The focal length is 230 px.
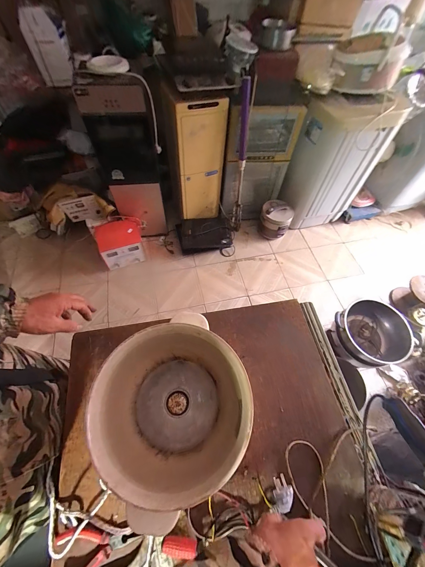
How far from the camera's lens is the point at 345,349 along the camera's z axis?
118.6cm

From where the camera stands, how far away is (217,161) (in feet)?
4.078

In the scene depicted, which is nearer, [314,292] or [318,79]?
[318,79]

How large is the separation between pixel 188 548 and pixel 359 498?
327 millimetres

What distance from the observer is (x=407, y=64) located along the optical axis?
4.606 feet

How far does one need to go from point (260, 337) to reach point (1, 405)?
0.500 m

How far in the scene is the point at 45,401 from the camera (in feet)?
1.465

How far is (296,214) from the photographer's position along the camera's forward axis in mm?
1568

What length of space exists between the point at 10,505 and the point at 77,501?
13.1 cm

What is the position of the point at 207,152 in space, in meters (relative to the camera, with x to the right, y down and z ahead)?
(-0.025, -0.665, 1.190)

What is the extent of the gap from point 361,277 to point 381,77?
3.506 feet

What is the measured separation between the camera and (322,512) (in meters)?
0.431

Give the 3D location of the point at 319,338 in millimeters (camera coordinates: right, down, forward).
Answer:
(279, 144, 608)

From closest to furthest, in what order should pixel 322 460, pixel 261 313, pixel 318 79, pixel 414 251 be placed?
pixel 322 460
pixel 261 313
pixel 318 79
pixel 414 251

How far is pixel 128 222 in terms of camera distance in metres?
1.420

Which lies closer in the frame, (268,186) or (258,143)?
(258,143)

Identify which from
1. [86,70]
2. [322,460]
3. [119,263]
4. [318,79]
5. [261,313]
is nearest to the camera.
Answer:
[322,460]

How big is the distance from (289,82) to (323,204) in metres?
0.783

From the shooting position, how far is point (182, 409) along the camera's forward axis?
43.0 centimetres

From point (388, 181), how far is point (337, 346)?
4.010 ft

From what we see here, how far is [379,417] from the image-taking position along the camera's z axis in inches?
47.99

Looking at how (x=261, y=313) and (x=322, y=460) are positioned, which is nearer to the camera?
(x=322, y=460)

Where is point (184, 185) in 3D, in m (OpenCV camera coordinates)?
(-0.158, -0.561, 1.334)
